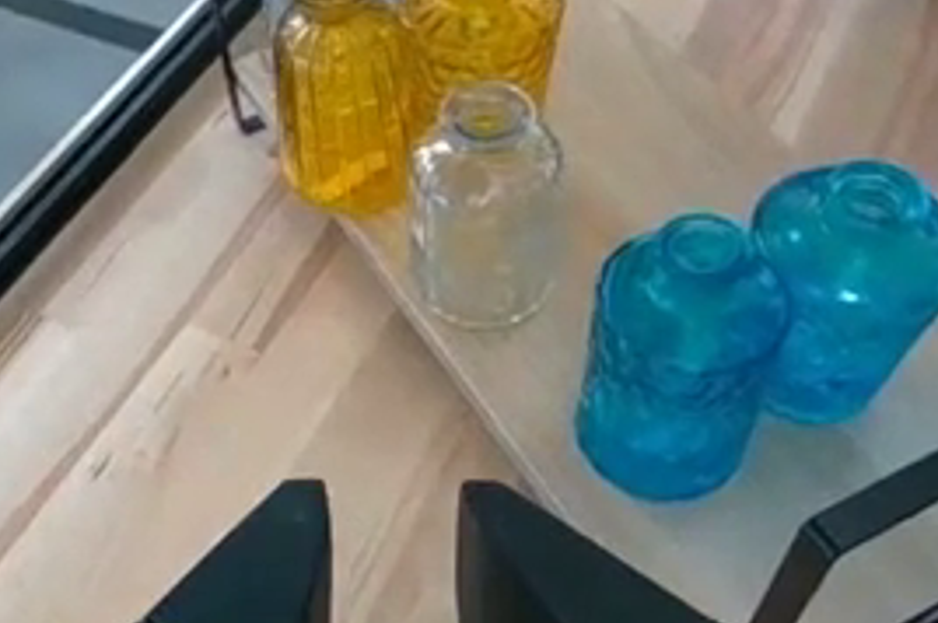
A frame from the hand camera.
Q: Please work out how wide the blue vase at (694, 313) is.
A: The blue vase at (694, 313) has a width of 5.5 centimetres.
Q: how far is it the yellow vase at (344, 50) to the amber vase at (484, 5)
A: The yellow vase at (344, 50) and the amber vase at (484, 5) are 6.2 centimetres apart.
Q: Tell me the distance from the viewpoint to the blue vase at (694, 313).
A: From the viewpoint of this photo, the blue vase at (694, 313) is 35.5 centimetres away.
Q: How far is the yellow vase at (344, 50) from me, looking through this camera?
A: The yellow vase at (344, 50) has a depth from the camera of 46.9 centimetres.
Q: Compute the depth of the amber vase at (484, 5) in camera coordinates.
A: The z-distance from the camera to the amber vase at (484, 5) is 47.3 centimetres.
